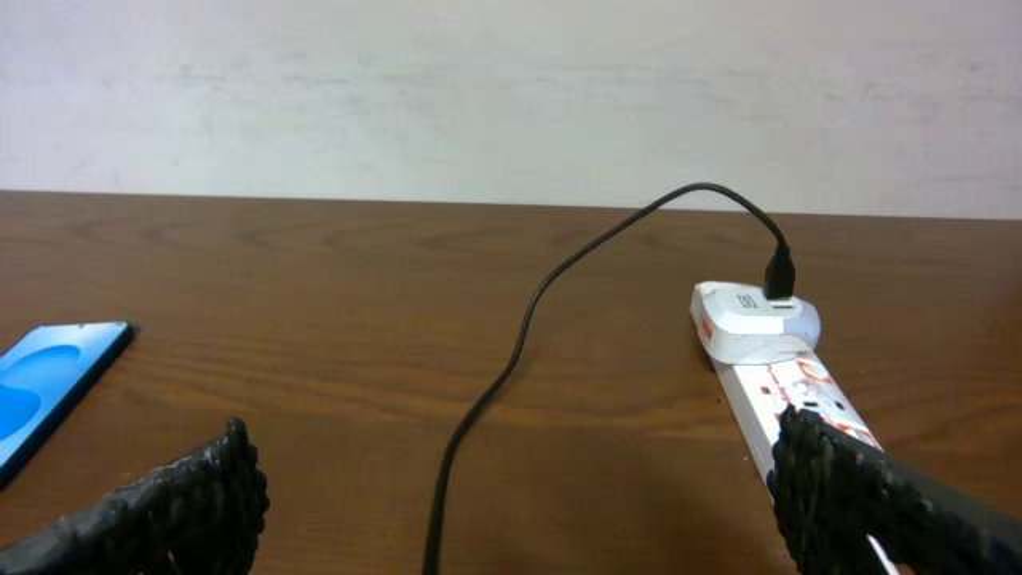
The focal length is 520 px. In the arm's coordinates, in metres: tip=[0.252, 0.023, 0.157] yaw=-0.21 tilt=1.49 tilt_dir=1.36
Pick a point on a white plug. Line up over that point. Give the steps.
White plug: pixel (757, 329)
Where the gripper would land: below the image
Offset right in the image ≈ 0.151 m
Offset up in the image ≈ 0.197 m
Image right, in the arm's axes = (cos(yaw), sin(yaw)) = (cos(-0.21), sin(-0.21)) = (0.978, -0.208)
Image up, in the arm's axes = (-sin(yaw), cos(yaw)) = (0.208, 0.978)
Move = offset right × image right + offset up × image up = 0.151 × (0.978, -0.208) + 0.197 × (0.208, 0.978) = (0.189, 0.161) m
New position = tip + move = (0.252, 0.023) + (0.189, 0.161) = (0.441, 0.184) m
Length of the move = √(0.189² + 0.161²) = 0.248 m
Lined up before the move (within 0.02 m)? 0.248 ≥ 0.02, so no
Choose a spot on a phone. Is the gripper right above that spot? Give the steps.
Phone: pixel (61, 356)
Where the gripper would land: below the image
Offset right in the image ≈ -0.315 m
Offset up in the image ≈ 0.223 m
Image right, in the arm's axes = (cos(yaw), sin(yaw)) = (cos(-0.21), sin(-0.21)) = (0.978, -0.208)
Image up, in the arm's axes = (-sin(yaw), cos(yaw)) = (0.208, 0.978)
Move = offset right × image right + offset up × image up = -0.315 × (0.978, -0.208) + 0.223 × (0.208, 0.978) = (-0.262, 0.284) m
New position = tip + move = (0.252, 0.023) + (-0.262, 0.284) = (-0.010, 0.307) m
Length of the move = √((-0.262)² + 0.284²) = 0.386 m
Lined up (within 0.02 m)? 0.386 ≥ 0.02, so no
